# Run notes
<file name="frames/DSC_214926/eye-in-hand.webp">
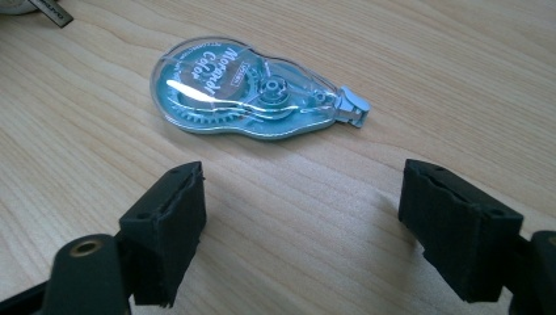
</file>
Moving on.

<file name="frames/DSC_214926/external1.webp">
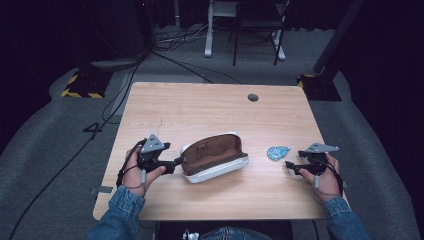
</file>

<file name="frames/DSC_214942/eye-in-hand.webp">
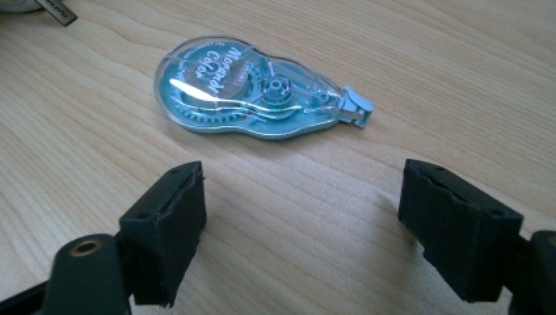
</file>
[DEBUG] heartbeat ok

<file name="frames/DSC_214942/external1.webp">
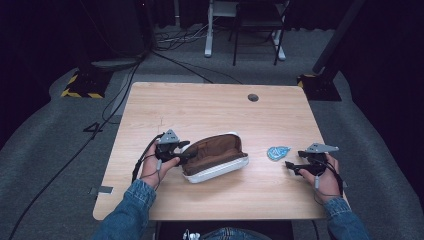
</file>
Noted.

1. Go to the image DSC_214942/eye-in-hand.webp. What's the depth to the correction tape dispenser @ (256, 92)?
11.8 cm
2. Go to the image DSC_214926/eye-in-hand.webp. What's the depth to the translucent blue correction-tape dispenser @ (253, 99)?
11.7 cm
